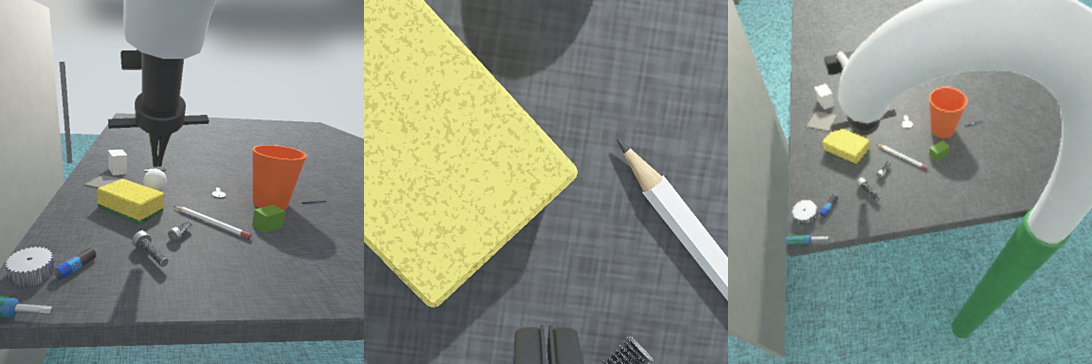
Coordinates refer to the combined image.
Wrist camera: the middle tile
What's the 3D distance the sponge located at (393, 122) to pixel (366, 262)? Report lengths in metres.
0.060 m.
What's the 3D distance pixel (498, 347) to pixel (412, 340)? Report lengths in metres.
0.030 m.
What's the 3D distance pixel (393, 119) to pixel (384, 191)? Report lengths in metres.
0.021 m.
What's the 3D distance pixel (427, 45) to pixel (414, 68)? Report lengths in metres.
0.007 m.
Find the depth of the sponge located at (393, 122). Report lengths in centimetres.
17.5 cm.
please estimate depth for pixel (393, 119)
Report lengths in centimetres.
17.5 cm.
